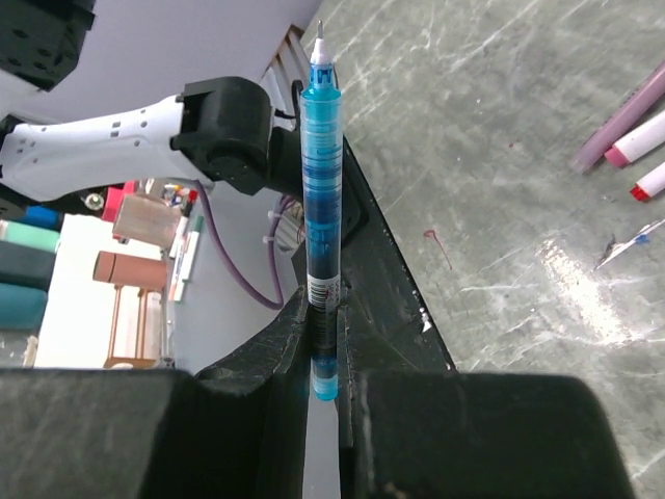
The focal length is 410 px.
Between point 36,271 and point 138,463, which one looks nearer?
point 138,463

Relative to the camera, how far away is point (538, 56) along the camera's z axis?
0.266 m

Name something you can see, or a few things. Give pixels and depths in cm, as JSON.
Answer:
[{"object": "blue pen", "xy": [320, 156], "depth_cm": 9.6}]

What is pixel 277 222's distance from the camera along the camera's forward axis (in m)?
0.496

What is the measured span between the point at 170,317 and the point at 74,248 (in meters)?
2.031

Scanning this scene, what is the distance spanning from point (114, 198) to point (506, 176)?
1.278 meters

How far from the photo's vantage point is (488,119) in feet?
0.943

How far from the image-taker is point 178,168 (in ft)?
1.199

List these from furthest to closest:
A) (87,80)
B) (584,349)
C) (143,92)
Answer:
1. (143,92)
2. (87,80)
3. (584,349)

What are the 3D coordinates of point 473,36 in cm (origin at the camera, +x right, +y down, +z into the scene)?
(10.4, -16.4, 31.5)

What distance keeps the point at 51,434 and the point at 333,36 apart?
1.791 feet

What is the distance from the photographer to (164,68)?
0.591 m

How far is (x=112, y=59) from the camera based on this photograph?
1.841ft

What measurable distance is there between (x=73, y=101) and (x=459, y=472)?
716mm

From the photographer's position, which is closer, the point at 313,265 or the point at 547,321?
the point at 313,265

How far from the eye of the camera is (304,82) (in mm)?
530

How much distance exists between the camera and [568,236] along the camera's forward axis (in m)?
0.226

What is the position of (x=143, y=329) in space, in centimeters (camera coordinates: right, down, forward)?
(-105.1, 43.7, 216.9)
